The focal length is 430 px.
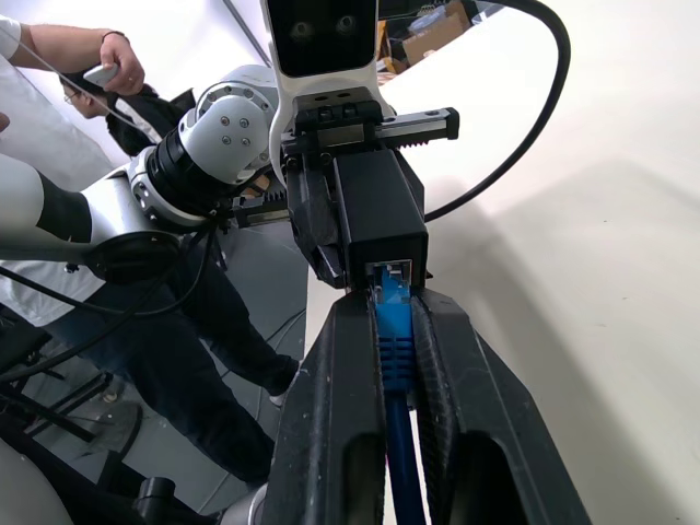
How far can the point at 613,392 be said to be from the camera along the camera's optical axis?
0.172 m

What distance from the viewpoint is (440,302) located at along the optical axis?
0.083m

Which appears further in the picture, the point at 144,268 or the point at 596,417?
the point at 144,268

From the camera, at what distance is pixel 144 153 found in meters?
0.278

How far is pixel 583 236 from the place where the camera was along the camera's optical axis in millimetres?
235

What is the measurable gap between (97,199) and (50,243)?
39mm

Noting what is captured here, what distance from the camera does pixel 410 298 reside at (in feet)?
0.291

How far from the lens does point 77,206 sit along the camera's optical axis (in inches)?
10.59

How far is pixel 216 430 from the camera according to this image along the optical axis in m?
0.878

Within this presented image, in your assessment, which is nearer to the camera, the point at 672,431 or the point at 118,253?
the point at 672,431

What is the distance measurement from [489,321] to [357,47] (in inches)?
6.02

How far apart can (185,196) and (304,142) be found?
146 millimetres

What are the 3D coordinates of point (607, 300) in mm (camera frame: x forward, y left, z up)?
(201, -124, -18)

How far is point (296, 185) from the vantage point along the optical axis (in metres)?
0.143

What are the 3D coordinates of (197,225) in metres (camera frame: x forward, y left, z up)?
(0.293, 0.100, 0.025)

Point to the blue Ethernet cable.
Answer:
(392, 318)

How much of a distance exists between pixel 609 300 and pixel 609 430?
2.53 inches

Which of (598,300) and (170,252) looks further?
(170,252)
